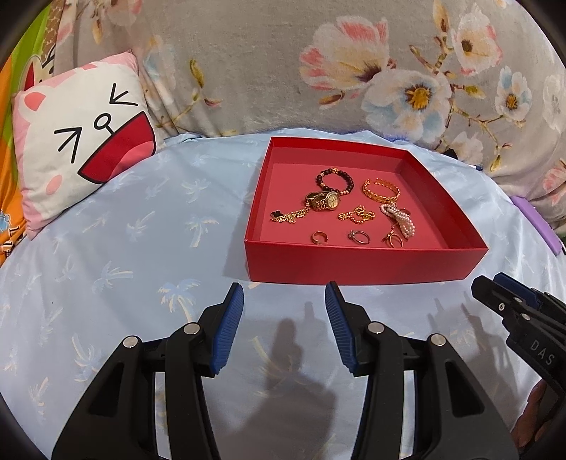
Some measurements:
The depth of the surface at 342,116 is 0.42 m.
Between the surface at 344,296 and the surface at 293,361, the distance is 0.07 m.
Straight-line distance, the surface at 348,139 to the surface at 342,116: 0.06 m.
